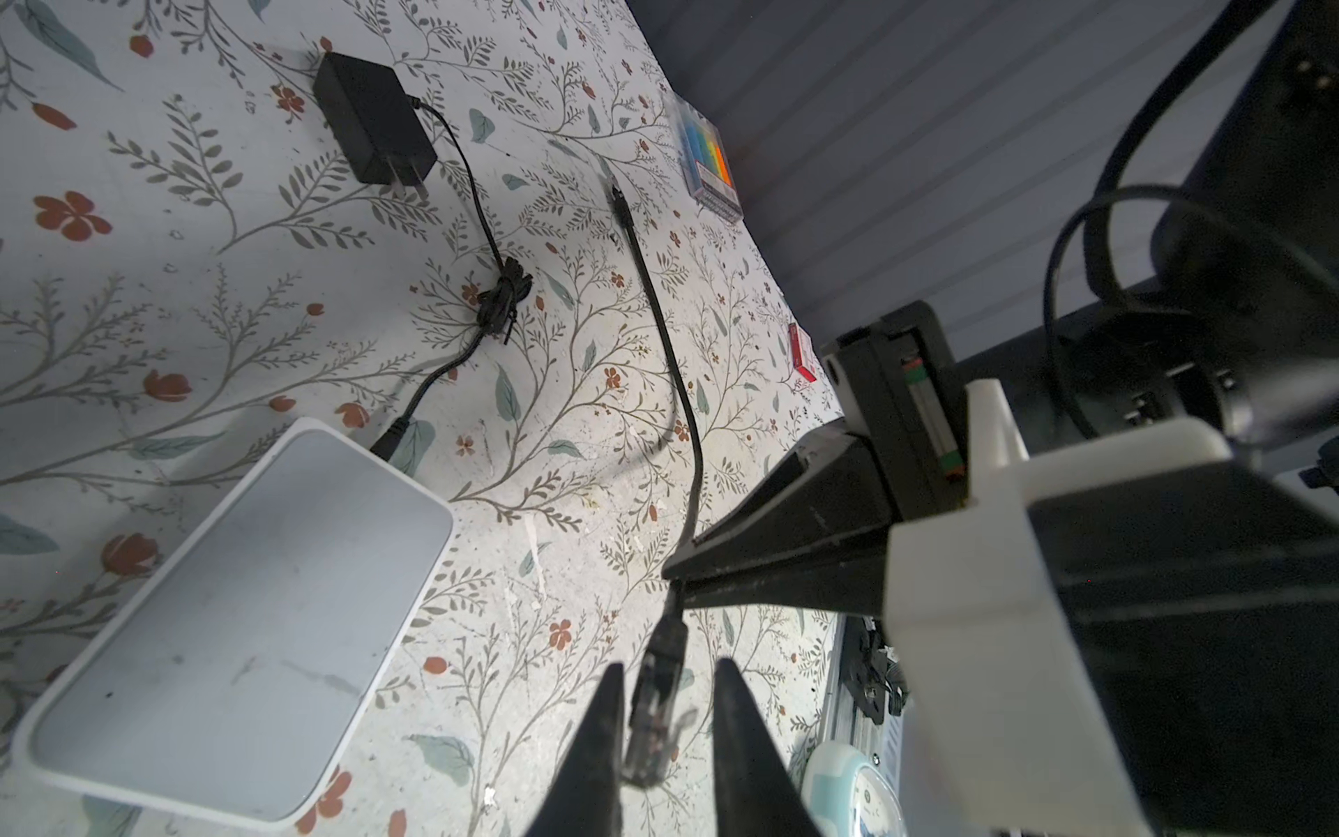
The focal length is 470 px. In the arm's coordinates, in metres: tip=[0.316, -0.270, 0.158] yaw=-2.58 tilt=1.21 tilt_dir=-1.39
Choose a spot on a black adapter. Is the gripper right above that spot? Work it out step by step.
Black adapter: at (360, 94)
Spot straight below the gripper: (666, 690)
Offset right in the picture ≈ -0.103 m
Offset up in the picture ≈ 0.242 m
Picture right, in the arm's axes = (cos(yaw), sin(yaw)) = (cos(-2.58), sin(-2.58)) = (-0.846, -0.533)
Picture up, in the arm's axes = (-sin(yaw), cos(yaw)) = (0.533, -0.846)
Move = offset right × picture right + offset up × picture up = -0.103 × (-0.846, -0.533) + 0.242 × (0.533, -0.846) = (0.216, -0.150) m
Goal = tip + move = (0.316, -0.270) + (0.216, -0.150) = (0.532, -0.420) m
Distance to move = √(0.216² + (-0.150)²) = 0.263 m
Lined up (within 0.02 m)? 0.263 ≥ 0.02, so no
